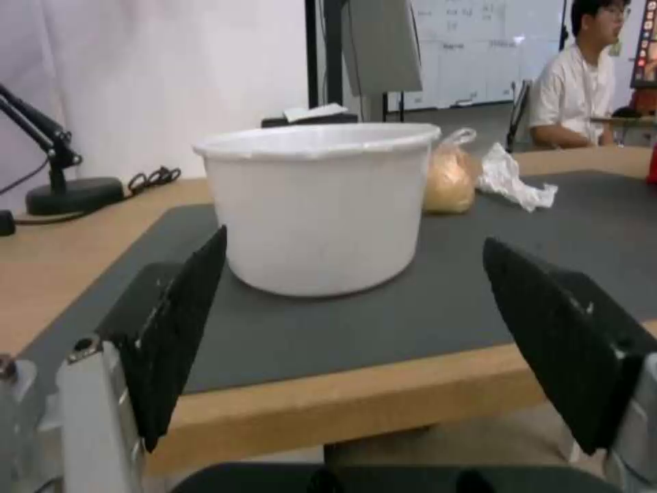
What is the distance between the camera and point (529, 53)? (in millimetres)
It's 3012 millimetres away.
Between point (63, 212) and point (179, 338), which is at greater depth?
Point (63, 212) is further.
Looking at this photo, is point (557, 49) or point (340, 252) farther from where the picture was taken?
Probably point (557, 49).
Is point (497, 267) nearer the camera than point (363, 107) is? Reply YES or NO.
YES
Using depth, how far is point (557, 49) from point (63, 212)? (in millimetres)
That's roughly 3783 millimetres.
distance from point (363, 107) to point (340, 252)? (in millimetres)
Roughly 2678 millimetres.
